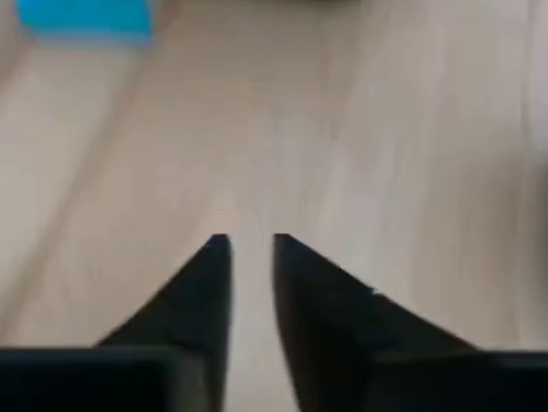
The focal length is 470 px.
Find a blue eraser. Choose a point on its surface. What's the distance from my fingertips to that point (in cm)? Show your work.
Where the fingertips would meet: pixel (251, 253), depth ≈ 10.9 cm
Blue eraser: pixel (74, 6), depth ≈ 21.0 cm
Ahead = object depth − fingertip depth = 21.0 − 10.9 = 10.1 cm
Right of the fingertips ≈ -7.0 cm
Down from the fingertips ≈ -9.3 cm
Total distance = √(ahead² + right² + down²) = √(10.1² + (-7.0)² + (-9.3)²) = 15.4 cm
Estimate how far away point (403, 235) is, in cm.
20.3
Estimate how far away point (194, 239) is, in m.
0.185
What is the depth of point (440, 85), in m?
0.242
